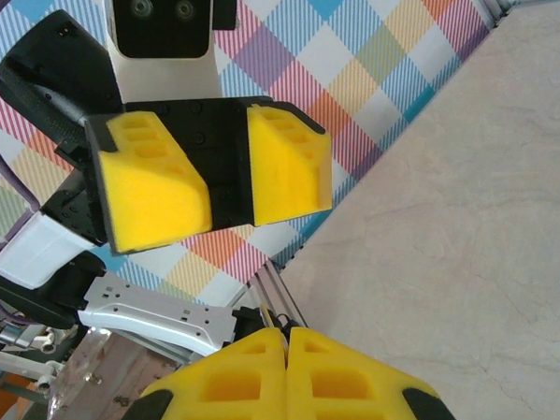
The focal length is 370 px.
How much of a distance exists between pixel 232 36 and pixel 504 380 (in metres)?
0.647

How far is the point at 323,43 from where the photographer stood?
71.1 cm

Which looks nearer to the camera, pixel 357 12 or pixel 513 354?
pixel 513 354

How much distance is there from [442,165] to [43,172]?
689mm

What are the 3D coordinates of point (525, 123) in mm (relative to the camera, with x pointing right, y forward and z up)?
(357, 528, 125)

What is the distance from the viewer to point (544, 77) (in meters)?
0.554

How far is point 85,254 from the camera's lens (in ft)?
1.554

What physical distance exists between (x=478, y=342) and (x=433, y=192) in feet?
0.840

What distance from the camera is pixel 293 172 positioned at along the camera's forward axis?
14.1cm

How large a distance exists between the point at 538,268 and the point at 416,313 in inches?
5.90

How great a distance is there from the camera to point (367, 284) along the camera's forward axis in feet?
1.876

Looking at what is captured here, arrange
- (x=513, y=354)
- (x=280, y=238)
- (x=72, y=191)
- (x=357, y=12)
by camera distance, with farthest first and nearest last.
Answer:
(x=280, y=238), (x=357, y=12), (x=513, y=354), (x=72, y=191)

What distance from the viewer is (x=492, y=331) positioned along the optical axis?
1.299 ft

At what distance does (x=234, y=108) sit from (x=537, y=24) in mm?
710

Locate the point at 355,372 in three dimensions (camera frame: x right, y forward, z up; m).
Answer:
(0.015, 0.071, -0.032)

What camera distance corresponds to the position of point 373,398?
62 mm

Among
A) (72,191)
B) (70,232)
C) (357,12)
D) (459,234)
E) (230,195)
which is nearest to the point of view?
(230,195)

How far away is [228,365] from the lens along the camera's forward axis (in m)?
0.073

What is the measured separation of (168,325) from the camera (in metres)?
0.462

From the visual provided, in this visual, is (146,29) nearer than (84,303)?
Yes

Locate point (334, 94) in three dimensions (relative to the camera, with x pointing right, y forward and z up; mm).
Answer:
(111, 752, 237)

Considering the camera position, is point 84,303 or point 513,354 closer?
point 513,354

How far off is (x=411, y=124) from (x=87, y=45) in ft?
2.120
